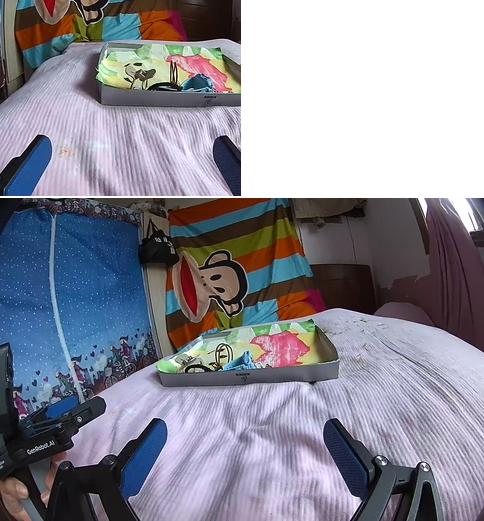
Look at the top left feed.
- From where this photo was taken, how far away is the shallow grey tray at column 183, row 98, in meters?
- About 0.302 m.
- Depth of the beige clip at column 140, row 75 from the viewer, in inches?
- Around 16.3 in.
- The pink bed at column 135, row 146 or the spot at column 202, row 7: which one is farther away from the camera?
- The farther one is the spot at column 202, row 7.
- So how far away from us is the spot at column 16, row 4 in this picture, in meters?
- That's 1.164 m.
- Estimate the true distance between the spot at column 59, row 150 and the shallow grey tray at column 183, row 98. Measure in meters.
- I'd say 0.206 m.
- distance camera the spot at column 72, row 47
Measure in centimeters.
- Roughly 119.7 cm.
